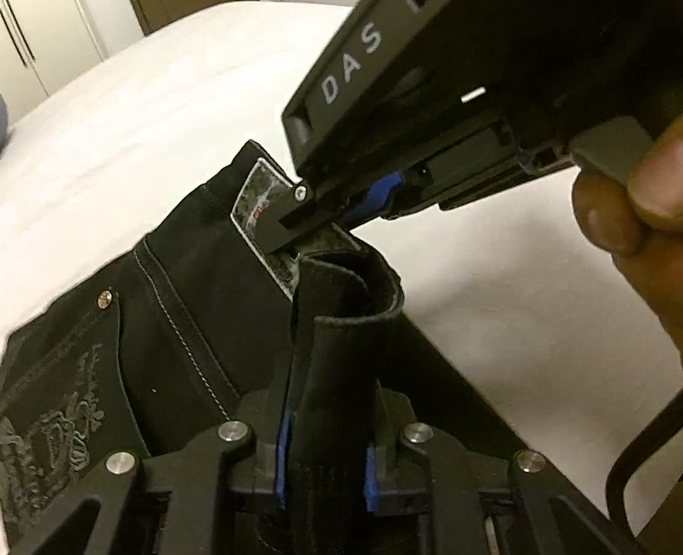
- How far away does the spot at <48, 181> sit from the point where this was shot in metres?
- 0.449 m
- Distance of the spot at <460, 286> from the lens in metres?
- 0.216 m
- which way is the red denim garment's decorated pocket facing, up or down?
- The denim garment is black, not red, and its decorated pocket is facing up.
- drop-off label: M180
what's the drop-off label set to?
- The drop-off label is M180.
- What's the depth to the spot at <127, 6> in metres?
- 1.771 m
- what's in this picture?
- A black gripper is holding a fold of a black denim garment laid on a white surface, while a hand at the right holds a second black gripper device over the garment's label.
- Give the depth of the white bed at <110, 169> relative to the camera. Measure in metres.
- 0.429 m
